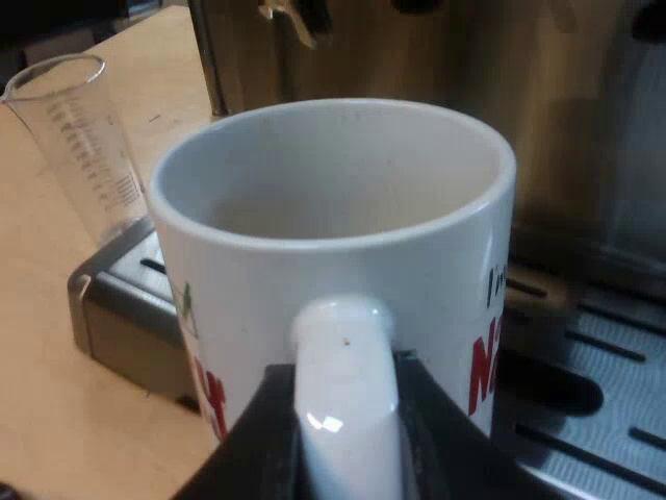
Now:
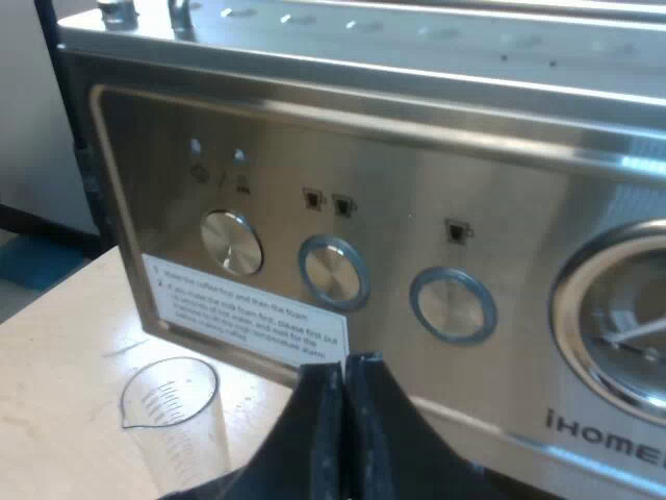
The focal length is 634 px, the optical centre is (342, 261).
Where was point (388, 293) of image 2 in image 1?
out of view
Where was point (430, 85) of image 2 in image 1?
out of view
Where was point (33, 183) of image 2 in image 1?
hidden
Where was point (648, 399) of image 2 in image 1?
out of view
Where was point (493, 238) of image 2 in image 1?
out of view
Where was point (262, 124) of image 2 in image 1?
out of view
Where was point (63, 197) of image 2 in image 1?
hidden
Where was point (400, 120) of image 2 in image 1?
out of view
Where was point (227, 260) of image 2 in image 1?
out of view
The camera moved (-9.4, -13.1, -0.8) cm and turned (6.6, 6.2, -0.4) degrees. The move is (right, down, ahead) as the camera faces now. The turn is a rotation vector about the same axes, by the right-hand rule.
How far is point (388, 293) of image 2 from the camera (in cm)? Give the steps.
Match in image 1: out of view, so can't triangulate
Depth by eye ≈ 14.9 cm
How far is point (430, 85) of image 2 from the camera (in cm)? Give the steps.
Match in image 1: out of view, so can't triangulate
Depth by eye ≈ 12.0 cm
